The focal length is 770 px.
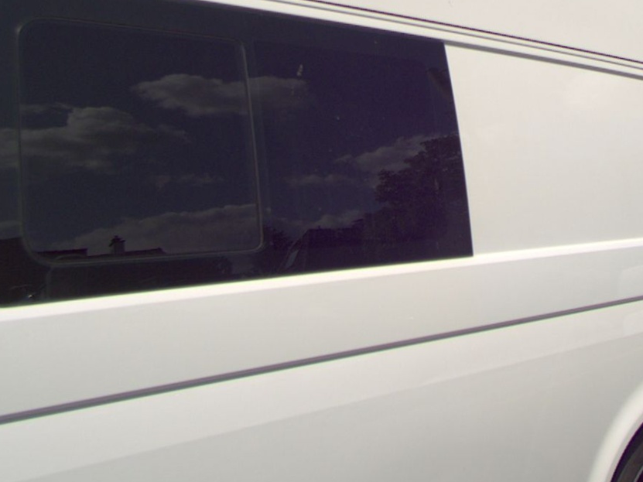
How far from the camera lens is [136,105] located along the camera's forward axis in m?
1.64

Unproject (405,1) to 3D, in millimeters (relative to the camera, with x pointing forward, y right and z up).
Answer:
(1814, 200, 558)

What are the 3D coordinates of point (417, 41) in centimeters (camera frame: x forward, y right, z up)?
(204, 26, 52)

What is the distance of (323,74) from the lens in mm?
1827

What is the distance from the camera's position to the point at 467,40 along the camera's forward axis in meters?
2.00

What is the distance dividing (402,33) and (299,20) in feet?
1.02

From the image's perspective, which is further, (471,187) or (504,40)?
(504,40)

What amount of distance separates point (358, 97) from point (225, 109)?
419 mm

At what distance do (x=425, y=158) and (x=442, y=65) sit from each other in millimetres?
272

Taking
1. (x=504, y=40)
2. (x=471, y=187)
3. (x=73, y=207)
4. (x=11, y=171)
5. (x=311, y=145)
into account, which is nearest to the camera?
(x=11, y=171)

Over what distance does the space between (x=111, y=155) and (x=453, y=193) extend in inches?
32.1

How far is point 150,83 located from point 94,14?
0.21 meters

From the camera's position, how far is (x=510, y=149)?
6.74ft

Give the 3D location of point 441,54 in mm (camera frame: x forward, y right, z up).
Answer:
(2015, 321, 482)

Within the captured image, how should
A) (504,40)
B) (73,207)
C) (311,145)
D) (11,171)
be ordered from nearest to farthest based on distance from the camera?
(11,171) < (73,207) < (311,145) < (504,40)

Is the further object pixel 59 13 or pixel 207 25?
pixel 207 25

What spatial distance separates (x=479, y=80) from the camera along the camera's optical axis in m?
1.99

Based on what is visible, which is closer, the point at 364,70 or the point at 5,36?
the point at 5,36

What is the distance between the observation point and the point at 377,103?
192 centimetres

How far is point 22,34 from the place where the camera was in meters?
1.50

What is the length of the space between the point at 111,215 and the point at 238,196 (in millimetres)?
253

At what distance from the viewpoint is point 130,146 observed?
5.57 feet

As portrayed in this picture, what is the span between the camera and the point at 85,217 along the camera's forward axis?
1552mm
